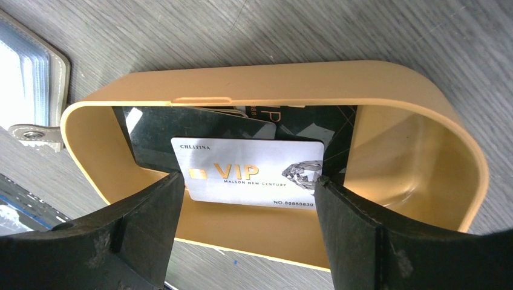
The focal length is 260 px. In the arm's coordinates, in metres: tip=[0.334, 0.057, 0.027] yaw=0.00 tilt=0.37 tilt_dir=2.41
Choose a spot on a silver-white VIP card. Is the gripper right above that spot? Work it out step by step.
Silver-white VIP card: pixel (241, 171)
Spot straight below the gripper: (249, 176)
Error right in the image ~ -0.005 m
Error up in the image ~ 0.003 m
Image right, in the arm's axes = (cos(yaw), sin(yaw)) = (cos(0.00), sin(0.00)) = (1.000, 0.000)
Image up, in the arm's axes = (-sin(yaw), cos(yaw)) = (0.000, 1.000)
Move = error right * image right + error up * image up = -0.005 * (1.000, 0.000) + 0.003 * (0.000, 1.000) = (-0.005, 0.003) m
Target = tip + move = (0.334, 0.057) + (-0.005, 0.003) = (0.329, 0.060) m
Distance to move = sqrt((-0.005)**2 + 0.003**2) = 0.006 m
Lined up (within 0.02 m)? 0.006 < 0.02, so yes
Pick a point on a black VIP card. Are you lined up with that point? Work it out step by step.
Black VIP card: pixel (150, 124)
Spot straight below the gripper: (249, 176)
Error right in the image ~ -0.057 m
Error up in the image ~ 0.028 m
Image right, in the arm's axes = (cos(yaw), sin(yaw)) = (cos(0.00), sin(0.00)) = (1.000, 0.000)
Image up, in the arm's axes = (-sin(yaw), cos(yaw)) = (0.000, 1.000)
Move = error right * image right + error up * image up = -0.057 * (1.000, 0.000) + 0.028 * (0.000, 1.000) = (-0.057, 0.028) m
Target = tip + move = (0.334, 0.057) + (-0.057, 0.028) = (0.277, 0.085) m
Distance to move = sqrt((-0.057)**2 + 0.028**2) = 0.064 m
Lined up (within 0.02 m)? 0.064 >= 0.02, so no
